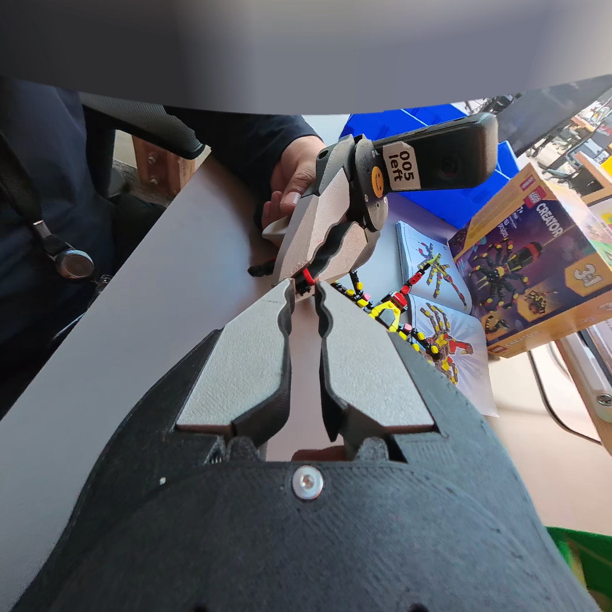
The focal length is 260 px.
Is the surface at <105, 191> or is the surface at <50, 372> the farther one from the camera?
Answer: Probably the surface at <105, 191>.
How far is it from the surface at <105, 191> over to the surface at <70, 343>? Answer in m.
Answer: approx 0.439 m
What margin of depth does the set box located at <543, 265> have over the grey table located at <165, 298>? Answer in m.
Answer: The set box located at <543, 265> sits 0.060 m further back.
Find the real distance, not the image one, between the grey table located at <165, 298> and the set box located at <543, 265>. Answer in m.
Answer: Straight line: 0.366 m.
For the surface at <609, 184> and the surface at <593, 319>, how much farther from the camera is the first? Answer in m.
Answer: 1.245 m more distance.
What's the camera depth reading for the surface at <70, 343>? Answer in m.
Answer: The depth is 0.168 m.
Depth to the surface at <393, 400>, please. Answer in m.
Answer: The depth is 0.070 m.
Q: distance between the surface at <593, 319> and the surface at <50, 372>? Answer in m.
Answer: Looks like 0.438 m.
